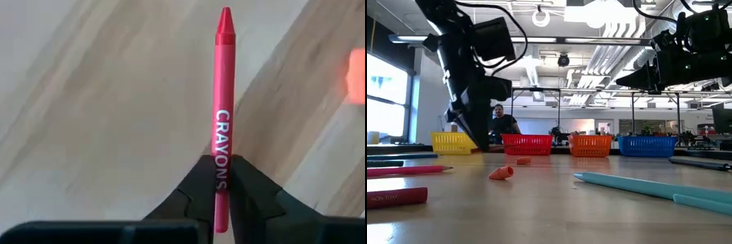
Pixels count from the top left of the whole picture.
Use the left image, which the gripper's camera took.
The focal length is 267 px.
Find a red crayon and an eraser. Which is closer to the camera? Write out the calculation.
Red crayon: at (221, 117), depth ~ 9.8 cm
Eraser: at (361, 76), depth ~ 12.8 cm
Depths: 9.8 < 12.8
Closer to the camera: red crayon
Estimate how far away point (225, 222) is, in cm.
9.6
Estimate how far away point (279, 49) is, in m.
0.13
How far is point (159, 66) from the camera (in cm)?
12.5
